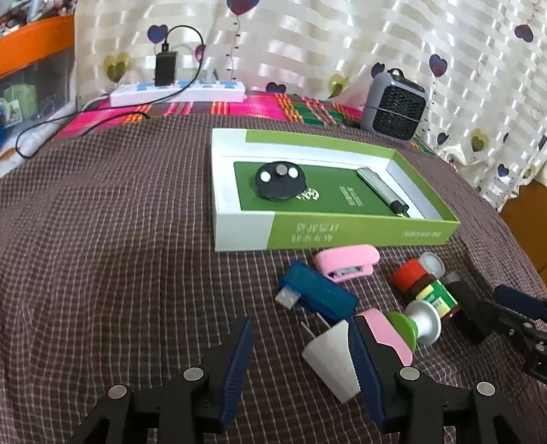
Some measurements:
<question>What's the camera's distance to the pink stapler located at column 347, row 261? Roughly is fine.</question>
<answer>180 mm</answer>
<question>Range to the blue USB stick located at column 317, row 294? Roughly is fine.</question>
<answer>162 mm</answer>
<question>If I drew a straight line from the red-capped bottle located at column 427, row 292 to the white plug adapter located at column 332, row 362, how long would it be? Roughly is fine.</question>
<answer>93 mm</answer>
<question>is the camera less than 100 mm away from the silver lighter located at column 381, row 190</question>
<answer>No</answer>
<question>Check: the white plug adapter located at column 332, row 362 nearer than 200 mm to camera?</question>
<answer>Yes</answer>
<question>Does the camera see the round black disc located at column 276, row 179 from a shorter distance than the spot at column 317, row 102?</question>
<answer>Yes</answer>
<question>I wonder if the red-capped bottle located at column 427, row 292 is further away from the camera than the spot at column 308, row 199.</question>
<answer>No</answer>
<question>What's the distance from my viewpoint to the spot at column 169, row 374? Roughly is fine.</question>
<answer>119 mm</answer>
